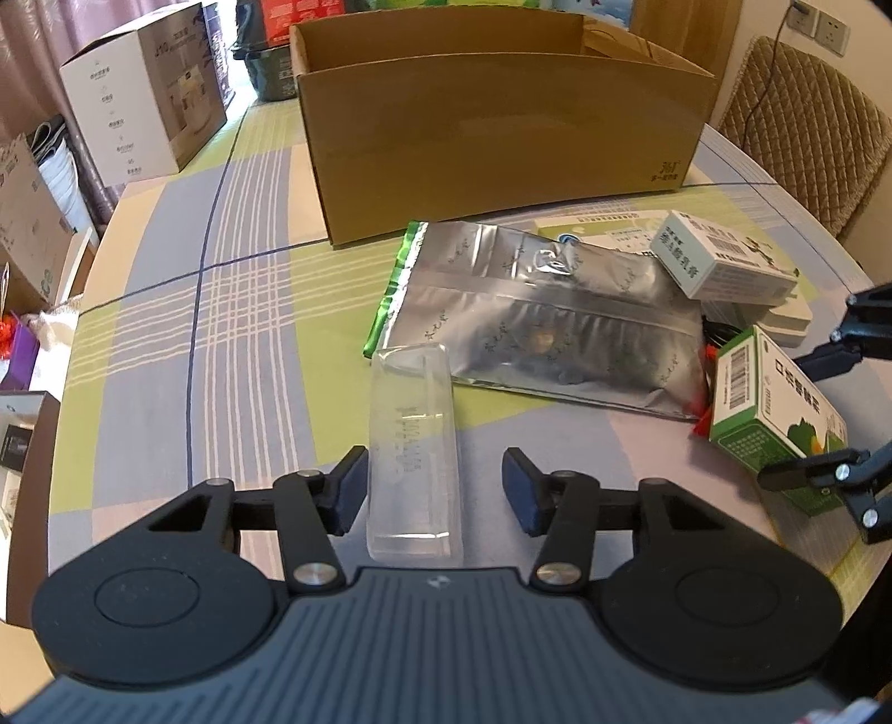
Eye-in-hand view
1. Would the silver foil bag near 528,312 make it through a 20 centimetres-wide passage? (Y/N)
Y
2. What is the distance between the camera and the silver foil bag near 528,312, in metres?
It's 0.190 metres away.
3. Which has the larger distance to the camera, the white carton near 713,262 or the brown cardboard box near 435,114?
That would be the brown cardboard box.
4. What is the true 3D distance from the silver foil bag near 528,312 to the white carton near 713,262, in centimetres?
They're about 9.4 centimetres apart.
